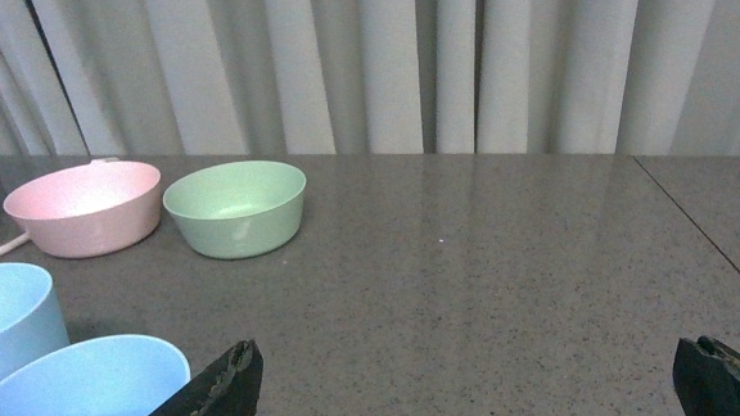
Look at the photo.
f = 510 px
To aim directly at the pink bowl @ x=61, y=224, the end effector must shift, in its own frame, down.
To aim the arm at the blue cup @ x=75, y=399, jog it 14.8 centimeters left and 9.4 centimeters down.
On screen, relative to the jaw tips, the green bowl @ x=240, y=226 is higher.
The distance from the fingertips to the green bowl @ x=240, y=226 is 32.3 centimeters.
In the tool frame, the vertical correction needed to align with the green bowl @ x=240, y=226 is 12.0 centimeters down.
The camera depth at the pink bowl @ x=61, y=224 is 39.1 centimeters.
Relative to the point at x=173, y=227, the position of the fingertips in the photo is lower.
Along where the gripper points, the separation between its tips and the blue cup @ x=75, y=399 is 7.1 centimeters.
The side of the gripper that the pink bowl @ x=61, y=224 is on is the left.
